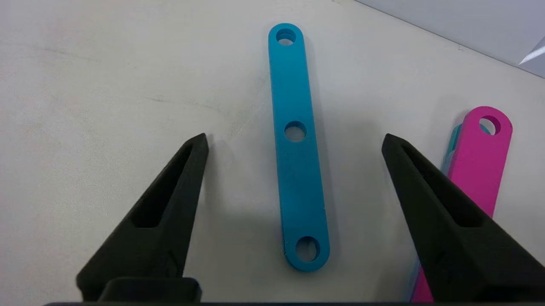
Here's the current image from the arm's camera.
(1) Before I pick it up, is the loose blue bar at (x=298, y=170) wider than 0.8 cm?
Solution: yes
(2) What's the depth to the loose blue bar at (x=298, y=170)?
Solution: about 12 cm
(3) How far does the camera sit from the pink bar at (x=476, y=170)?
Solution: about 11 cm
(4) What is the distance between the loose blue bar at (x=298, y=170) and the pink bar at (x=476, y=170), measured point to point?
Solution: about 7 cm
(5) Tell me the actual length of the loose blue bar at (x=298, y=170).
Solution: about 12 cm
